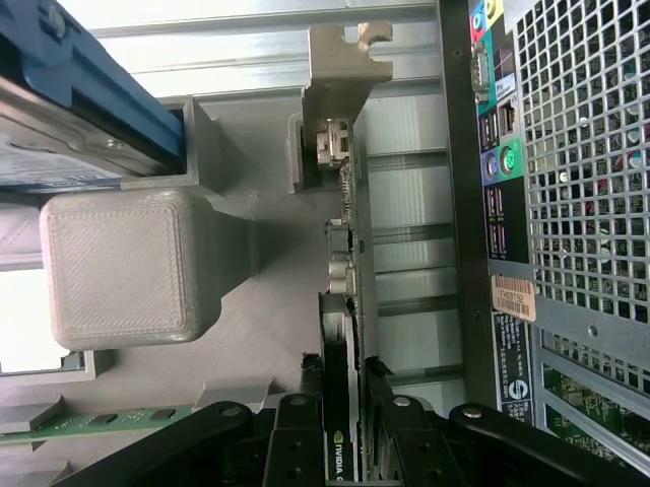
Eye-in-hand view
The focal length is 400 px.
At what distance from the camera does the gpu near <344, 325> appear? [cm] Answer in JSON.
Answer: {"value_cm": 13.8}
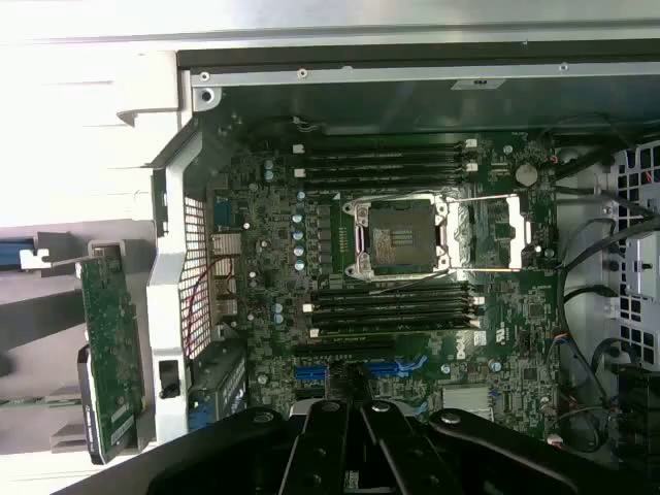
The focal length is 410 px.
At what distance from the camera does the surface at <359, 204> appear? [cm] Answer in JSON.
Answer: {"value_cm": 35.8}
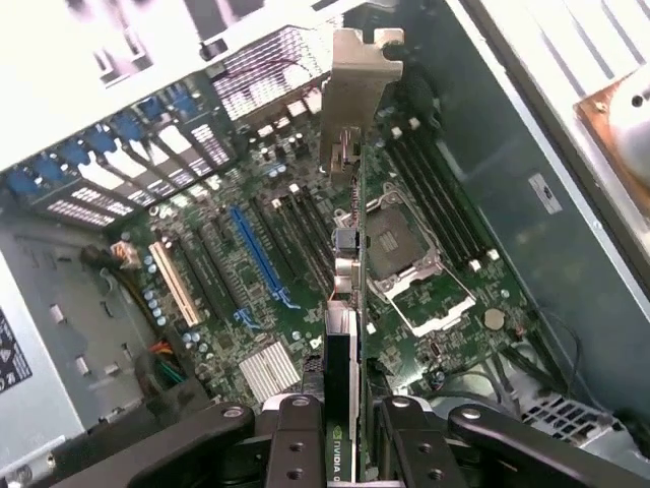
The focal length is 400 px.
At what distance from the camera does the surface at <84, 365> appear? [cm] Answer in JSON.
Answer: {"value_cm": 25.9}
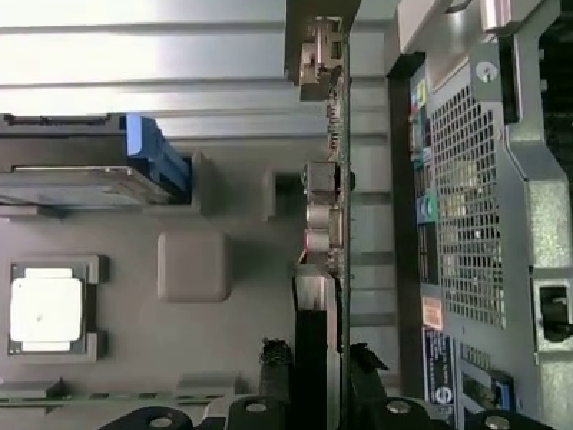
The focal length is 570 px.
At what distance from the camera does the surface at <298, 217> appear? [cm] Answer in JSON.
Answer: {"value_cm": 36.9}
